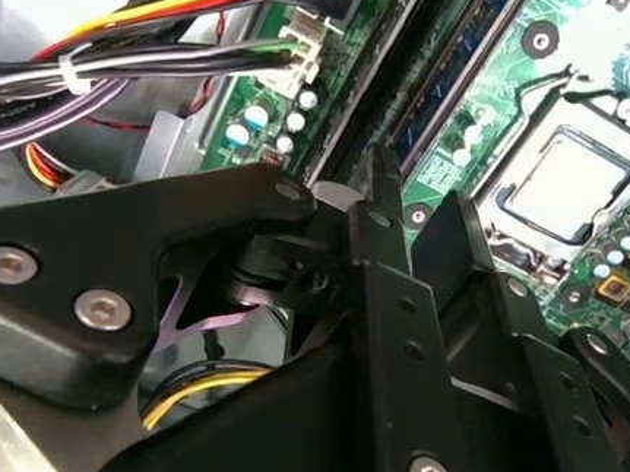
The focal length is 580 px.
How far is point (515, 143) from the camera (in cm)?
20.1
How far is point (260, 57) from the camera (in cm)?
15.5
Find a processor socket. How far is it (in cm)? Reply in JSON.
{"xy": [567, 174], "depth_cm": 20.4}
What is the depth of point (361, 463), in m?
0.067
